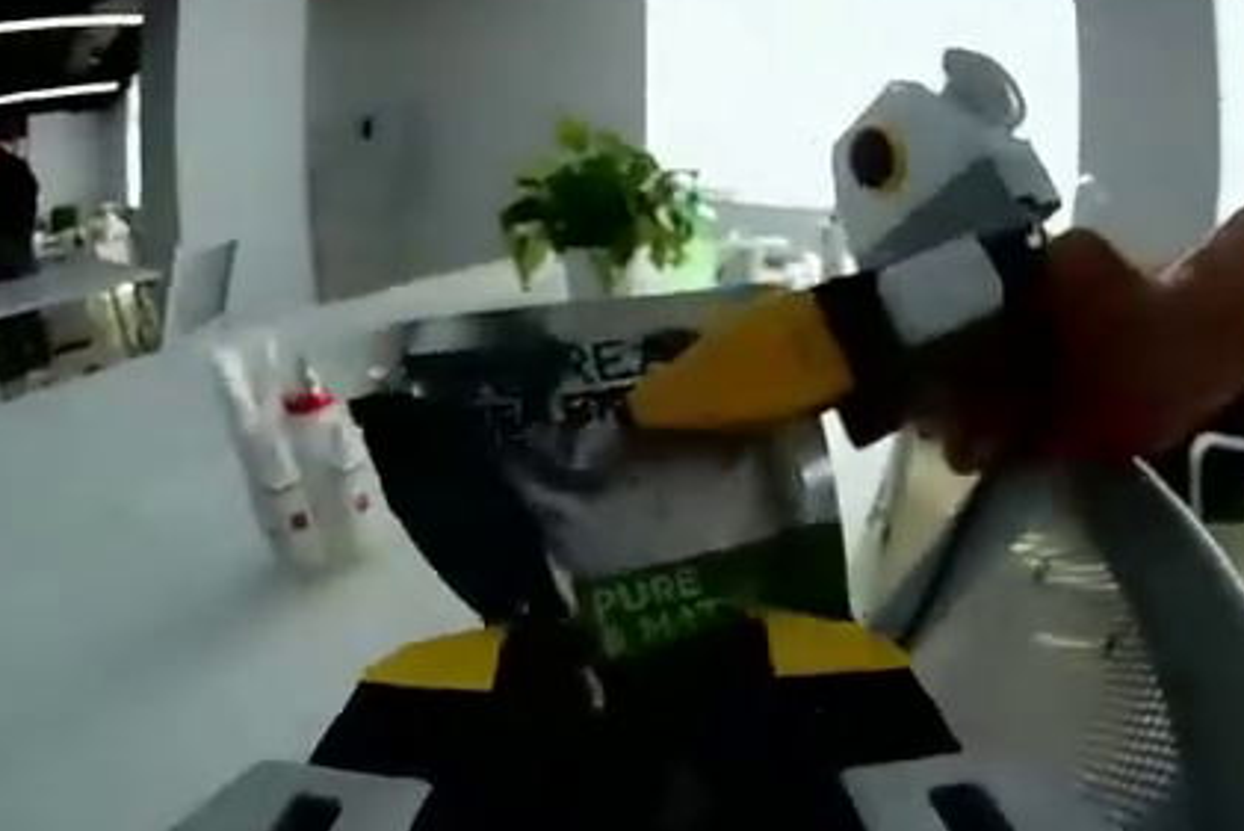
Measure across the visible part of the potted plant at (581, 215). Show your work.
Actual size ≈ 33.2 cm
Edges: (519, 183), (674, 264)
Apparent size = sqrt((674 - 519)^2 + (264 - 183)^2) = 175 px
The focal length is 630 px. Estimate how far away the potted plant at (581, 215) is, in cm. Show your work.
Depth = focal length * actual size / apparent size = 630 * 33.2 / 175 = 119.5 cm
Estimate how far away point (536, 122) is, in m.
2.831
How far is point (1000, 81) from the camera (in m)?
0.184
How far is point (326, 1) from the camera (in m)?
3.298
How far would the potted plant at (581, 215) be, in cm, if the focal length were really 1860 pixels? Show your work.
Depth = focal length * actual size / apparent size = 1860 * 33.2 / 175 = 352.9 cm
